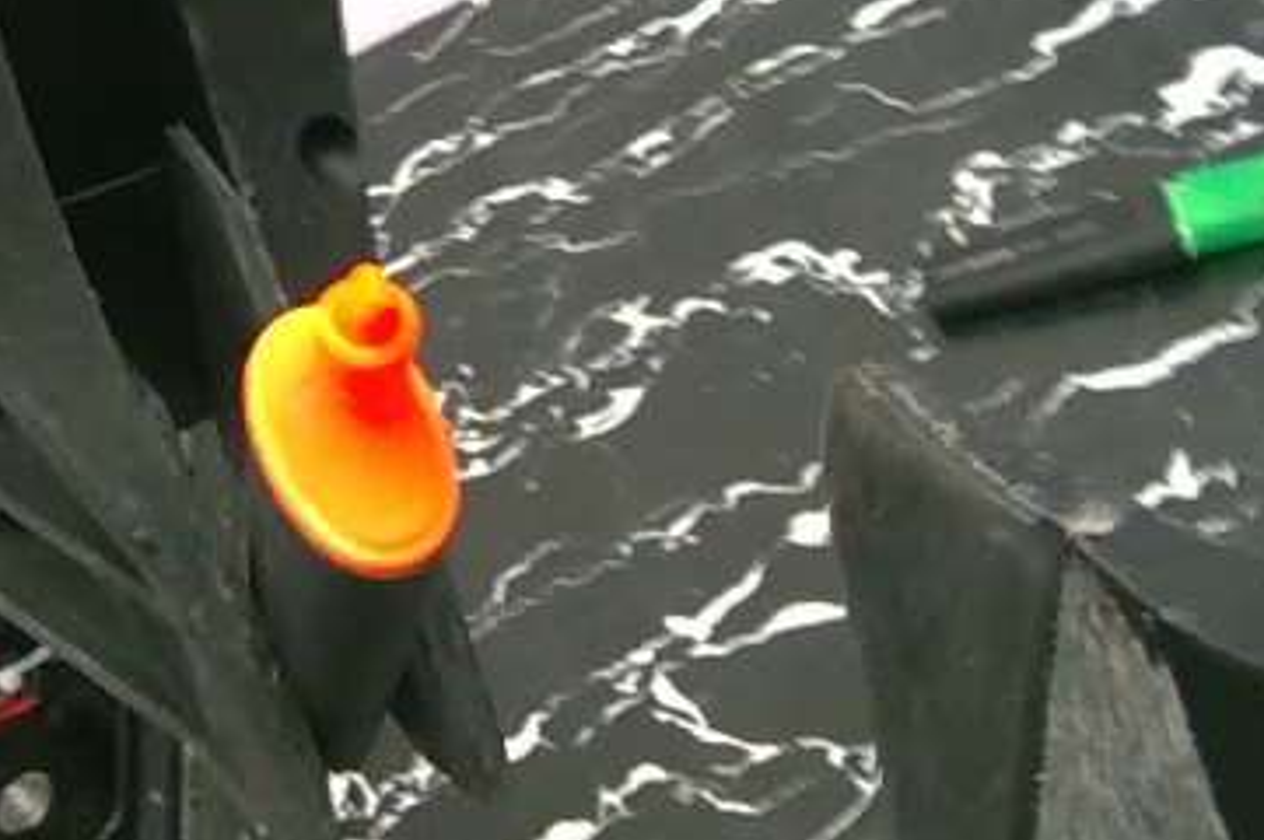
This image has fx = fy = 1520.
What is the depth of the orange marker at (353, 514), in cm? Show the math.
Physical span ≈ 1.5 cm
Edge pixels: (281, 521), (459, 505)
Apparent span = √((459 − 281)² + (521 − 505)²) = 179 px
Depth = focal length × physical span / apparent span = 1520 × 1.5 / 179 = 12.7 cm
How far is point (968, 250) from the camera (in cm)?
46.4
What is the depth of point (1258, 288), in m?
0.419
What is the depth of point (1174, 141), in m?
0.469
